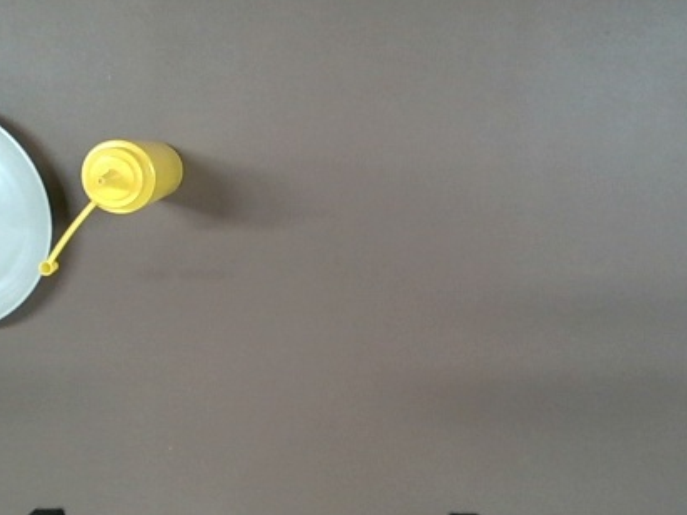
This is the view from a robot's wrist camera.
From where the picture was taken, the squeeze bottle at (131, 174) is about 16 in away.
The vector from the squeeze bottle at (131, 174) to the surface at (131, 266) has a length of 7 in.
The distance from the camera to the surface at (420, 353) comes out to 23 in.
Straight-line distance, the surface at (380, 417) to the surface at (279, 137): 11 in.
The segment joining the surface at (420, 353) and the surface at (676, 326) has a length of 9 in.
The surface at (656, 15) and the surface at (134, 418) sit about 23 in from each other.
